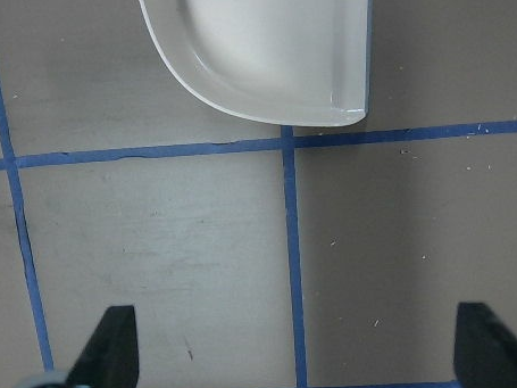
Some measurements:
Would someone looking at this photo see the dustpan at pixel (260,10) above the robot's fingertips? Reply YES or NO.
YES
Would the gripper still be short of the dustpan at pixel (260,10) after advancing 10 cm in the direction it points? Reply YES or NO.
YES
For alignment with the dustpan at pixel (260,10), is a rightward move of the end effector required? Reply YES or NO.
NO
